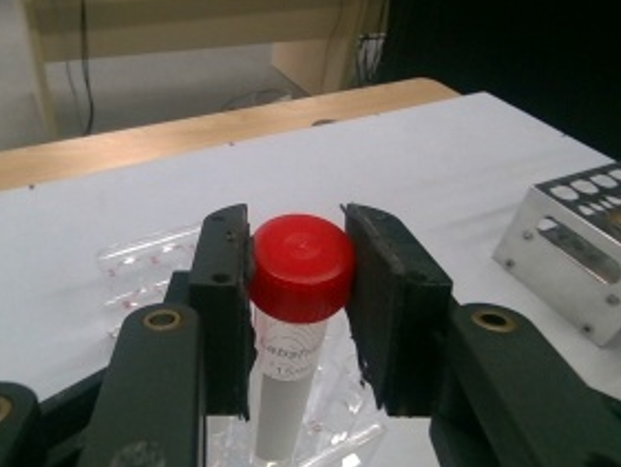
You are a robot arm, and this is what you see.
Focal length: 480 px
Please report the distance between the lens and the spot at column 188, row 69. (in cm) 222.7 centimeters
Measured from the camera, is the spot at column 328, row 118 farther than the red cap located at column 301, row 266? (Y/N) Y
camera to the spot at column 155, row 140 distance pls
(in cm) 51.5 centimeters
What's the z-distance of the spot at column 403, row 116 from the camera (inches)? 24.0 inches
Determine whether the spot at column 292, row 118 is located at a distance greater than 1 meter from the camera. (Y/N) N
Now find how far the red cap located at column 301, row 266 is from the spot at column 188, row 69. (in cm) 234.0 centimeters
